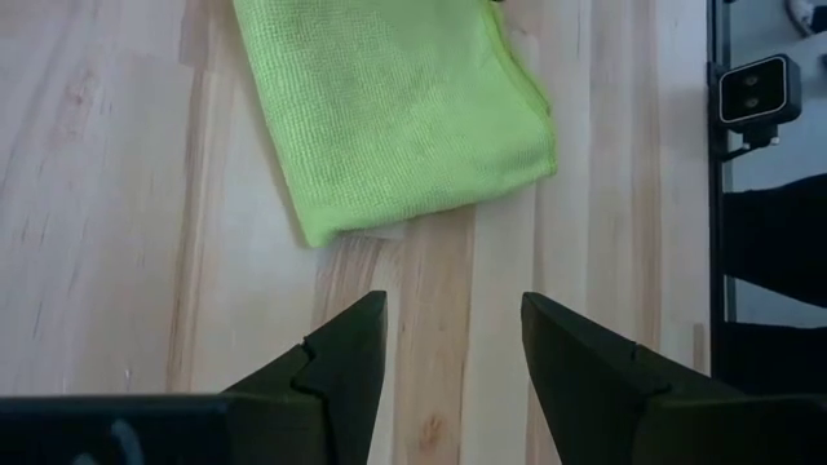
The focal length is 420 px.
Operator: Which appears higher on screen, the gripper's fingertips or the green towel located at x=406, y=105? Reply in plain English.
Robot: In the frame, the green towel located at x=406, y=105 appears higher than the gripper's fingertips.
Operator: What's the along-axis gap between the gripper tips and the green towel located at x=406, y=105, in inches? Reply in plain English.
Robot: Looking down the gripper's axis, the fingertips are behind the green towel located at x=406, y=105 by 4.9 in.
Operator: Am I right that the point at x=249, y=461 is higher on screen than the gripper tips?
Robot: No.
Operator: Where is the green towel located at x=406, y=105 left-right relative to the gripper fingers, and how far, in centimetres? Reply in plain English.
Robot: With respect to the gripper tips, the lateral displacement of the green towel located at x=406, y=105 is 1.6 cm to the left.
